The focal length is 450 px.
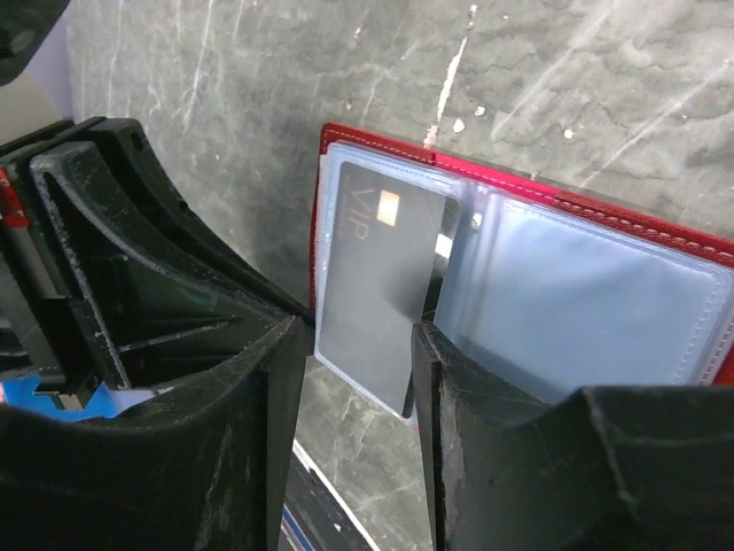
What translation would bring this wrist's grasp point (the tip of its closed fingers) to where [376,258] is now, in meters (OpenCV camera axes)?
(0.004, -0.022, 0.015)

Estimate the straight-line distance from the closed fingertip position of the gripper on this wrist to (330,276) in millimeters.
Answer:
41

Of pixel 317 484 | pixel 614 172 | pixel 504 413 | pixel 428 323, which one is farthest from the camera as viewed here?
pixel 317 484

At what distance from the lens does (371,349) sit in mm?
175

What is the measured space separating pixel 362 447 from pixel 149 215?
5.51 inches

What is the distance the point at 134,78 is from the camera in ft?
1.13

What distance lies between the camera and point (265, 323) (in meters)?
0.19

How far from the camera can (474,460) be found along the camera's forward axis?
0.07 meters

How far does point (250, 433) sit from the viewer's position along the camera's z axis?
0.317 feet

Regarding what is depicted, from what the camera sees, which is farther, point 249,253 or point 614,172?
point 249,253

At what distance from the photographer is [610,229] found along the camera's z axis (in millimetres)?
111

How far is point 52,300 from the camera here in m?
0.16

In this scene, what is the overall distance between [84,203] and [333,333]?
0.333ft

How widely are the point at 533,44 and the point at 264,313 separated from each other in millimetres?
137

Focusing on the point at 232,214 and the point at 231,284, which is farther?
the point at 232,214

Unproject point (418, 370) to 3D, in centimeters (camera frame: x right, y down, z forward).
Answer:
(1.3, 3.1, 14.1)

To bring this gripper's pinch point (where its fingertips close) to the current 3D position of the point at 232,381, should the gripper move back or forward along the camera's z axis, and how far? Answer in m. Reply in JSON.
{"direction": "back", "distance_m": 0.057}

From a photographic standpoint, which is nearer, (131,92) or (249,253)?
(249,253)

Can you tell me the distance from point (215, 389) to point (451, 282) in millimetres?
80

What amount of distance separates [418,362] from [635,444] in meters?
0.11

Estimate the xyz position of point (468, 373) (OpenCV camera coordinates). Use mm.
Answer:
(19, 21, 94)

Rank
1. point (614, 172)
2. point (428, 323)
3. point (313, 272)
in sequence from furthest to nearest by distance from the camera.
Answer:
point (313, 272) → point (428, 323) → point (614, 172)

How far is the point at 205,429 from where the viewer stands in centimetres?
7.2

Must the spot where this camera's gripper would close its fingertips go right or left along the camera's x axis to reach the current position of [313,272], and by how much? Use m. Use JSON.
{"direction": "left", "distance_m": 0.026}

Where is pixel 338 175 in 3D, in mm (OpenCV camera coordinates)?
(-14, -37, 171)

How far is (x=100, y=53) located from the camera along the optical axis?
39.5cm

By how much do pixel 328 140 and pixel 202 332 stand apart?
0.10m
